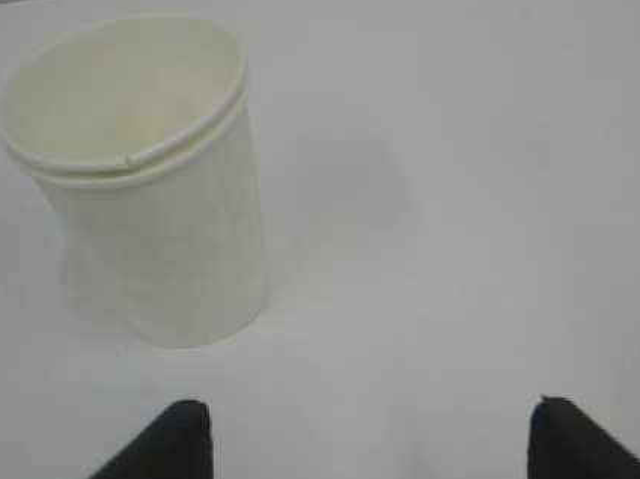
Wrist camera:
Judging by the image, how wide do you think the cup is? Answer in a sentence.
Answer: I'd estimate 5.9 cm.
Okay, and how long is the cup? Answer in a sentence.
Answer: It comes to about 10.2 cm.
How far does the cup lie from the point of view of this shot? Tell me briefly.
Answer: Roughly 24.6 cm from the viewpoint.
